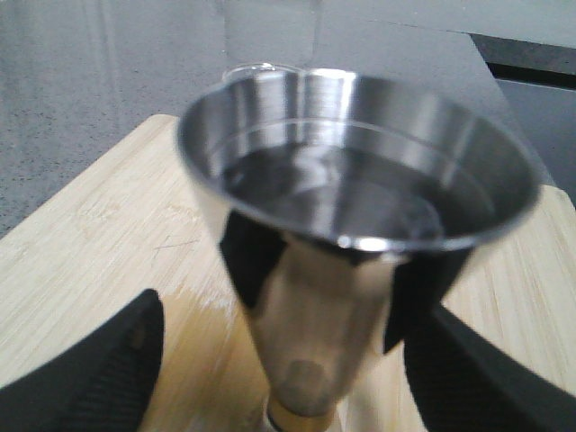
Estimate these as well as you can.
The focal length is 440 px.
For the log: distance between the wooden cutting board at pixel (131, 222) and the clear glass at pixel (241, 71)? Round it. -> 28 cm
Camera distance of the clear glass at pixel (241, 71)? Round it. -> 46 cm
